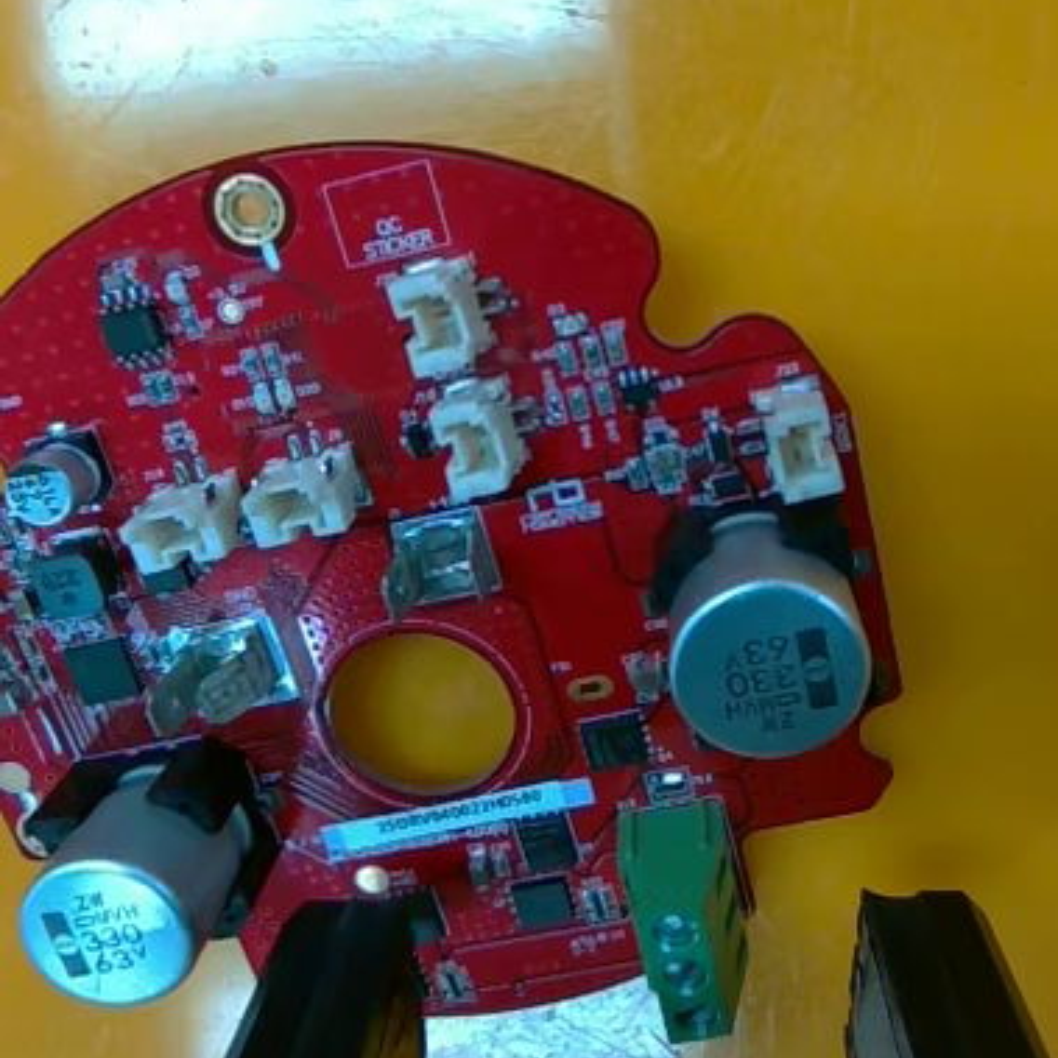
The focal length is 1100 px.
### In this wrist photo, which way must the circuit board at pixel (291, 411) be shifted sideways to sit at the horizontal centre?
Right

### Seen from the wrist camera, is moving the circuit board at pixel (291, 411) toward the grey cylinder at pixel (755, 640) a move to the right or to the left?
Right

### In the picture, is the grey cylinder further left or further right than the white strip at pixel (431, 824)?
Right

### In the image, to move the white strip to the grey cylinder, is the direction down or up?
Up

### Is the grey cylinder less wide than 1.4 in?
Yes

